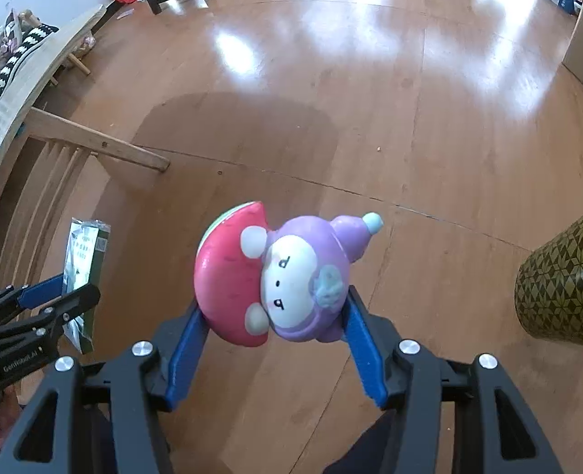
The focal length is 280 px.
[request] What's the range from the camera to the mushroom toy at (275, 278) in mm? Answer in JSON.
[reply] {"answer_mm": 100}
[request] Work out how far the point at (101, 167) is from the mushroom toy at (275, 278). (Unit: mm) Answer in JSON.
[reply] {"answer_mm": 948}
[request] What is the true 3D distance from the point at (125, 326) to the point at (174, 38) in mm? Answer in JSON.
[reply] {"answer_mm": 1153}
